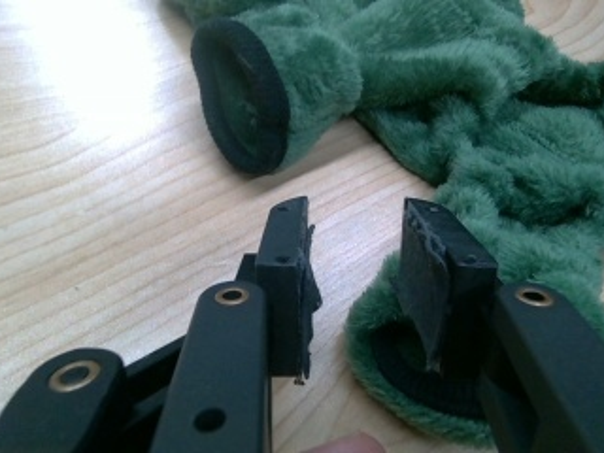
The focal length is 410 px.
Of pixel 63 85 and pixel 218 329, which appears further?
pixel 63 85

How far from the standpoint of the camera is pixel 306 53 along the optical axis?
0.13 meters

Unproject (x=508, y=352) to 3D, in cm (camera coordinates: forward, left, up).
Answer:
(6.3, -3.3, -2.0)

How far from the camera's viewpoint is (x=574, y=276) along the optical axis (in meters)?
0.09

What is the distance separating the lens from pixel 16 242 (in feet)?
0.38

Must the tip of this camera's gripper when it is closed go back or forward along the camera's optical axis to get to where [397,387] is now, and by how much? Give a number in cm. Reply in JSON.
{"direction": "back", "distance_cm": 2.5}

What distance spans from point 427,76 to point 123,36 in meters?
0.13

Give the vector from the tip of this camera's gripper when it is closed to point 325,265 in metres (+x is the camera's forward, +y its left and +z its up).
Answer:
(0.014, 0.006, -0.004)

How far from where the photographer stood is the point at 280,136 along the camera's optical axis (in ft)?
0.42

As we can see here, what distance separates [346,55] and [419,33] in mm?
42

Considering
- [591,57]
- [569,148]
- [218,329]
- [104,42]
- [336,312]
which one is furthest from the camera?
[591,57]

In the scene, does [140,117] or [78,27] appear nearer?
[140,117]

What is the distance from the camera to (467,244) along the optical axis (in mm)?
78

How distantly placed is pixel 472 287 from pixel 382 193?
8.0 centimetres

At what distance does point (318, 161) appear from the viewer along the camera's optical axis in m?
0.15

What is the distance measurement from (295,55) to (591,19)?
26.0 centimetres

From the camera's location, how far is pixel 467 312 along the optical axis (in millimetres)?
74

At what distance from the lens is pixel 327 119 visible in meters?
0.14

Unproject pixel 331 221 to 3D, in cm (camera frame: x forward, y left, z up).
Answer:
(13.7, -1.0, 0.2)

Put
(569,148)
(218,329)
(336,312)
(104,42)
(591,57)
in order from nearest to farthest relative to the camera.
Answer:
(218,329), (336,312), (569,148), (104,42), (591,57)

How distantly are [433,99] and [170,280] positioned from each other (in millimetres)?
116

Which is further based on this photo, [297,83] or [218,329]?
[297,83]

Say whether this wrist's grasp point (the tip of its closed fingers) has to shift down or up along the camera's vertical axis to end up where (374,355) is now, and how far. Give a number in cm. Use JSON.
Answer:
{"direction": "down", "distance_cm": 2.2}

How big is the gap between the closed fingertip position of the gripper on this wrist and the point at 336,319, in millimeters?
20

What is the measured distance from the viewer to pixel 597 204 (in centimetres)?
12.0

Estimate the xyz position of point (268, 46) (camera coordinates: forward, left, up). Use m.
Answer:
(0.130, 0.010, 0.057)

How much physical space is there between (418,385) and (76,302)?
0.09 metres
